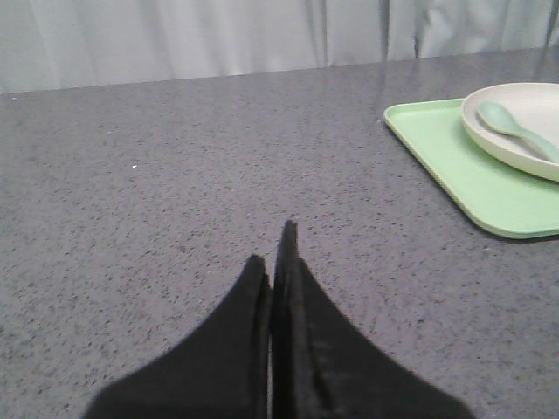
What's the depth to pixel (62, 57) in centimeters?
66.2 centimeters.
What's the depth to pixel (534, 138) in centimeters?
48.3 centimeters.
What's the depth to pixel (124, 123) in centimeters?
57.3 centimeters.
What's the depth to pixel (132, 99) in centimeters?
64.3 centimeters.
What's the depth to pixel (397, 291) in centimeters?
31.3 centimeters.
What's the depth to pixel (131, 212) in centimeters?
40.5 centimeters.
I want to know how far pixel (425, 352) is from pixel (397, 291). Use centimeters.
5.2 centimeters.
